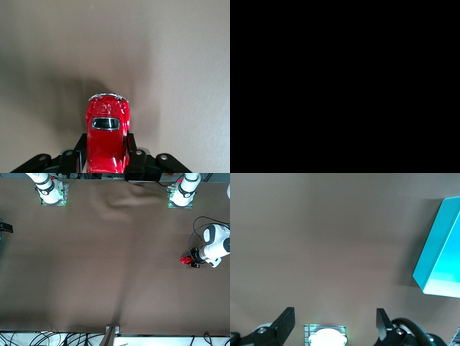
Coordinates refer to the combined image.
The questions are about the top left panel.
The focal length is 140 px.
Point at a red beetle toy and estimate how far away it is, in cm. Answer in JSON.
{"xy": [107, 126], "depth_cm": 12.5}
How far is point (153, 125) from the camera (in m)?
0.150
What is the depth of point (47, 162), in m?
0.106
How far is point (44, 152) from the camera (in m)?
0.173
